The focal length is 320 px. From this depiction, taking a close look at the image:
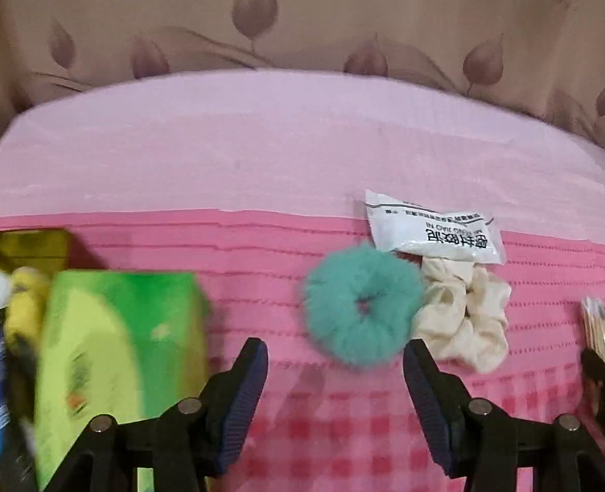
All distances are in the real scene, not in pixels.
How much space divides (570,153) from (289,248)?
16.73 inches

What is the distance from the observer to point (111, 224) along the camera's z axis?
23.5 cm

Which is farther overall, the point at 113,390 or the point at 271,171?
the point at 271,171

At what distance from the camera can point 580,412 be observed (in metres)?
0.157

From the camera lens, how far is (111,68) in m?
0.325

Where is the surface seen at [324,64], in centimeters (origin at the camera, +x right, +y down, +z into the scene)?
(2.2, -21.9, 33.6)

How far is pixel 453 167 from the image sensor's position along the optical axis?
11.04 inches

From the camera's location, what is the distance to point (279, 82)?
0.328m

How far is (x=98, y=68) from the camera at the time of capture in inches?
12.63

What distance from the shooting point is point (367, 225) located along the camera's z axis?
24.1 cm

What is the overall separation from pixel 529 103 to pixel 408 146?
22.7 cm

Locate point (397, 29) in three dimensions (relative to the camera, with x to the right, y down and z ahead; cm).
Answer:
(9.8, -24.4, 28.1)

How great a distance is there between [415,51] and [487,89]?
112mm

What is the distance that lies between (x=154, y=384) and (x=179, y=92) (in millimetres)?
321

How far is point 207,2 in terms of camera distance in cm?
26.2

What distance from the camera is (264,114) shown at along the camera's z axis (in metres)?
0.300

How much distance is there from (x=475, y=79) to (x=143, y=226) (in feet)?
1.324

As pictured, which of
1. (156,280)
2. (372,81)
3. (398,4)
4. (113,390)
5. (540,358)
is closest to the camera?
(113,390)

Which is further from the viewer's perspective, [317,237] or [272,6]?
[272,6]

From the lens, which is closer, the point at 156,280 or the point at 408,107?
the point at 156,280

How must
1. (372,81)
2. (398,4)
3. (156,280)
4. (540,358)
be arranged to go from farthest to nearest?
1. (372,81)
2. (398,4)
3. (540,358)
4. (156,280)

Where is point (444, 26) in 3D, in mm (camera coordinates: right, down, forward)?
(151, -249, 265)

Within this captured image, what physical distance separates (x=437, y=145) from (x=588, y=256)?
0.703ft
